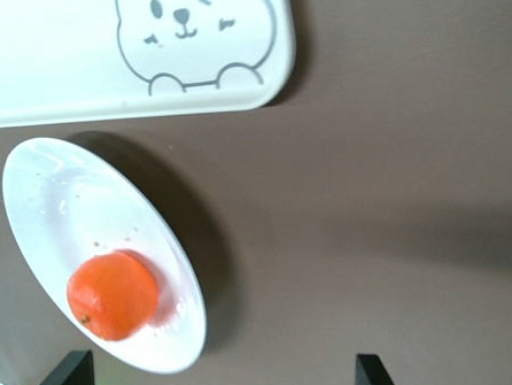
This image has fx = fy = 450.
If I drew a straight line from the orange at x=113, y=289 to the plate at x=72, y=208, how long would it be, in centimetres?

9.4 centimetres

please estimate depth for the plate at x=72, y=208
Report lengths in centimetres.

39.8 centimetres

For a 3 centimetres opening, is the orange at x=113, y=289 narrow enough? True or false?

False

